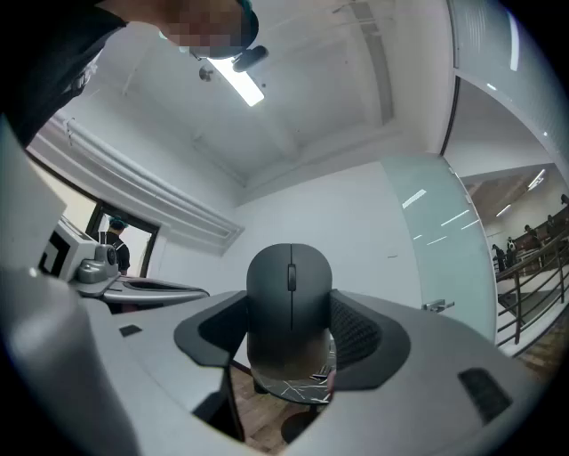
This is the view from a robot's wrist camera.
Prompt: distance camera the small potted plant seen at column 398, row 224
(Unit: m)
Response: Not in the image.

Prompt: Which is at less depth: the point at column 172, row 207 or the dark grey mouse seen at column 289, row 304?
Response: The dark grey mouse seen at column 289, row 304.

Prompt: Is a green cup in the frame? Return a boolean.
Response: False

